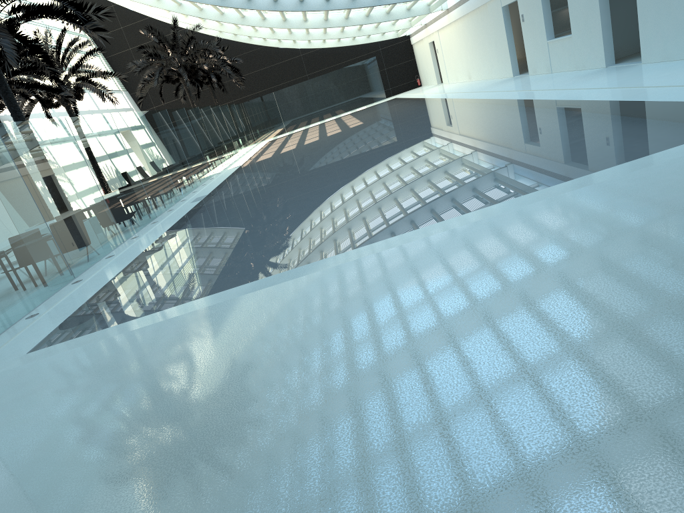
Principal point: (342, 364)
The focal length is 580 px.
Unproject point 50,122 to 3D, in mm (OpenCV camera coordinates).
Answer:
(-5527, -4593, 11039)

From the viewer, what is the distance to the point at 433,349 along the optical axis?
134 inches

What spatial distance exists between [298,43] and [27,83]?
24.5 metres

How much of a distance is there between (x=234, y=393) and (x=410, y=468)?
1.63 metres

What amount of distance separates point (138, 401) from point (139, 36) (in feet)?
137

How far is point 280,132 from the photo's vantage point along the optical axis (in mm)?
39430

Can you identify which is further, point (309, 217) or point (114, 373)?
point (309, 217)

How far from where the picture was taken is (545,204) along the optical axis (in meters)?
5.37

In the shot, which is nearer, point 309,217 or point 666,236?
point 666,236

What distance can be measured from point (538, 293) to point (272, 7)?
72.8 feet

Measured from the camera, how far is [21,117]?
1219 cm

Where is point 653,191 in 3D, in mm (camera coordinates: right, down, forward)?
(2533, -1410, 4734)

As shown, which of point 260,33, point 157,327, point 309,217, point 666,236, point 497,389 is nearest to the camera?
point 497,389

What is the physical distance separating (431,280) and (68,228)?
27.7ft

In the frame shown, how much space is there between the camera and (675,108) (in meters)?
7.59

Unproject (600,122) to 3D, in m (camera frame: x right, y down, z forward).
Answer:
(3.70, -3.46, 8.32)

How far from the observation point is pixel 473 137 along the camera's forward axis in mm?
10946

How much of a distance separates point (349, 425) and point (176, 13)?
36.0m

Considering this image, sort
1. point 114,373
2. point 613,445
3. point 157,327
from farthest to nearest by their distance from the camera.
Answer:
point 157,327 → point 114,373 → point 613,445

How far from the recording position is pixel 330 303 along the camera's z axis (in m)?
4.73

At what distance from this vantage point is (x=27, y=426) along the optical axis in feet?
14.3

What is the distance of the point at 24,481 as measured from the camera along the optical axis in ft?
11.6

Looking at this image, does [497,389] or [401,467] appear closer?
[401,467]
